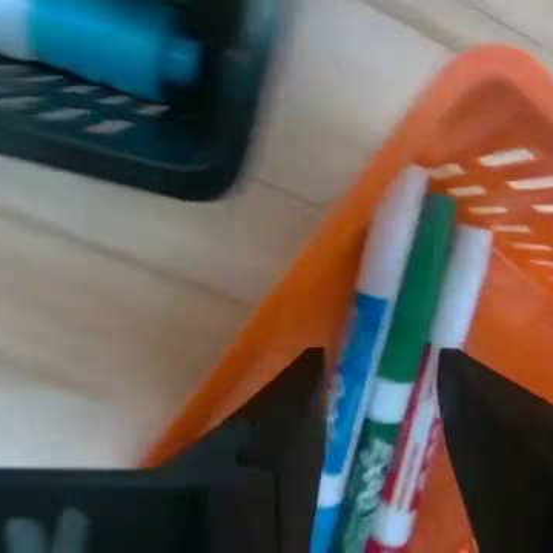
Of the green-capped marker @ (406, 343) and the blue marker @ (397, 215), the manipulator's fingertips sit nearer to the green-capped marker.
